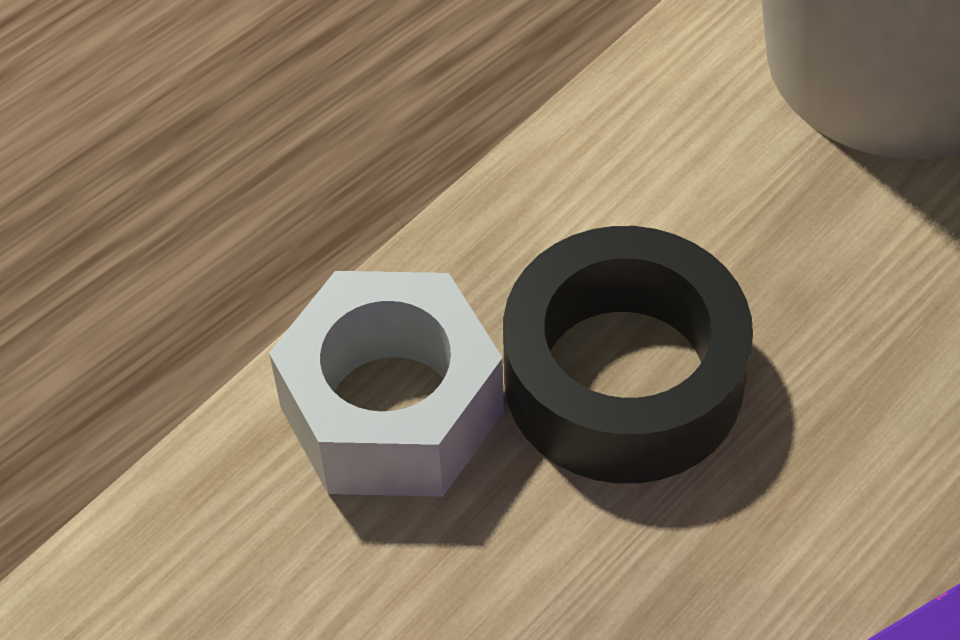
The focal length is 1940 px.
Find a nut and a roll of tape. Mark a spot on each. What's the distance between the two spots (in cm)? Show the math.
Nut: pixel (372, 332), depth ≈ 38.2 cm
Roll of tape: pixel (638, 286), depth ≈ 38.7 cm
Difference across the image ≈ 5.4 cm
Depth difference = 38.7 − 38.2 = 0.5 cm
Distance = √(difference across the image² + depth difference²) = √(5.4² + 0.5²) = 5.4 cm
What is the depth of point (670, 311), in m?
0.390
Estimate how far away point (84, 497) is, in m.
0.375
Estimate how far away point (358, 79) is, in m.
0.432
